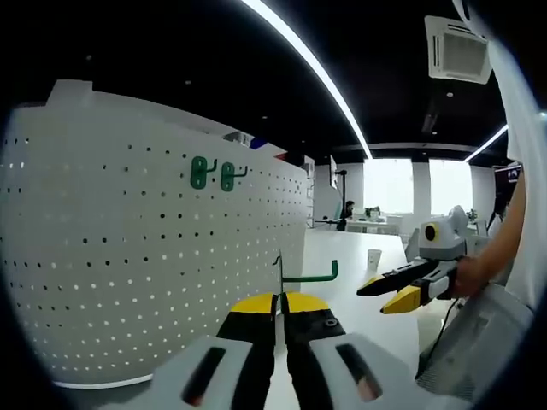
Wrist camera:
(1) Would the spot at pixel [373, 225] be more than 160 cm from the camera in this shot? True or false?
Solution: true
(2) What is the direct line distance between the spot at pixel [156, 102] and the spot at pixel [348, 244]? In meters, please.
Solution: 3.171
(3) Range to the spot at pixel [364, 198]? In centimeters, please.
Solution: 503.8
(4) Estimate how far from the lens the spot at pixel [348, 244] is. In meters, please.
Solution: 1.240
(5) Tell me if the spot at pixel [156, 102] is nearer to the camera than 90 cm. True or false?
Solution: false
